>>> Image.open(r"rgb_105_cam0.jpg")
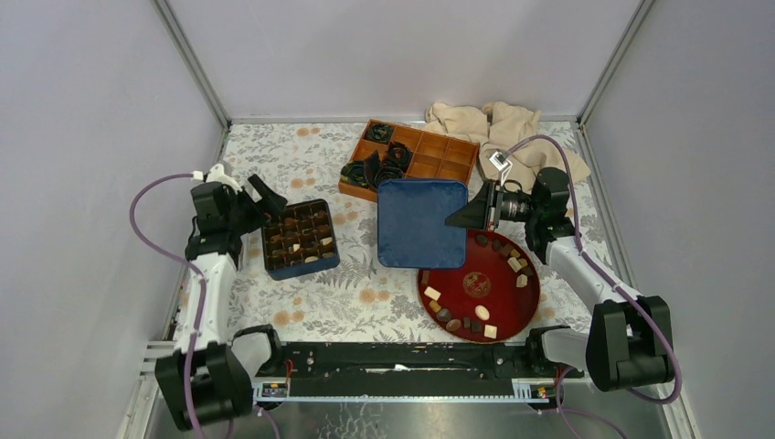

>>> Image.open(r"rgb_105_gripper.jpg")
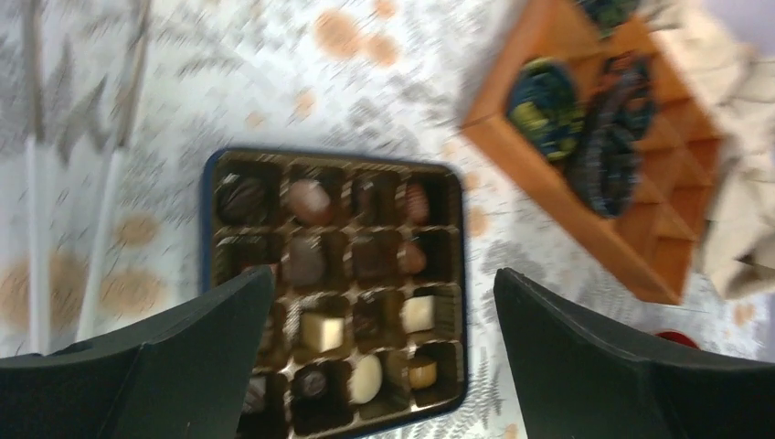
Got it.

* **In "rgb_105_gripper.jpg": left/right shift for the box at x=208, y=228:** Left by 9.7 centimeters
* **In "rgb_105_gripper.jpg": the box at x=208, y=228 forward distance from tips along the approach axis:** 5.5 centimeters
